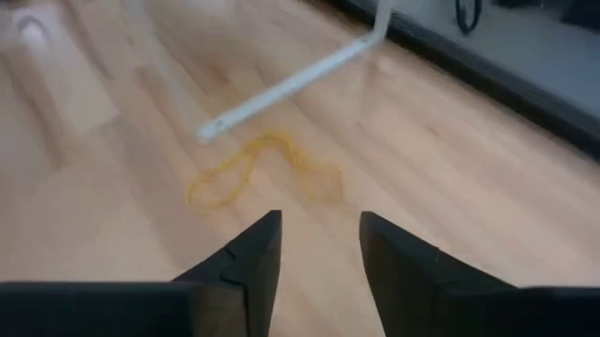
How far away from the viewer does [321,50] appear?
30.2 centimetres

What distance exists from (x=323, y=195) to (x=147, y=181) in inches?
5.14

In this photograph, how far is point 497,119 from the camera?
24.5 centimetres

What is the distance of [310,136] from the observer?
0.794 ft

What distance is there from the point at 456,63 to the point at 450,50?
0.013m

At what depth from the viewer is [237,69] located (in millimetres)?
290

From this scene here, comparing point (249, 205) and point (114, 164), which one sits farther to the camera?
point (114, 164)

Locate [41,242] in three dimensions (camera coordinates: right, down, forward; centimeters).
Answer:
(-17.1, 4.8, 20.1)

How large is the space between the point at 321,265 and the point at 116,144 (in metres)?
0.189

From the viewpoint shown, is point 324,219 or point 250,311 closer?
point 250,311

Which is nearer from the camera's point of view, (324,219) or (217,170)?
(324,219)

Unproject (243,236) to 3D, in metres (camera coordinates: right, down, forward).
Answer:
(-0.015, 0.018, 0.083)

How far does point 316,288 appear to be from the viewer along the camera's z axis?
0.179 meters

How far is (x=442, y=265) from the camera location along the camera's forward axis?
6.5 centimetres

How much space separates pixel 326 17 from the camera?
33.3cm

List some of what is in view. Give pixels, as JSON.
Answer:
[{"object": "yellowish rubber band", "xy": [277, 139]}]

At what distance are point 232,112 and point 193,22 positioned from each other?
0.154 metres

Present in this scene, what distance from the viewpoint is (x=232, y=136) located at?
0.804 feet
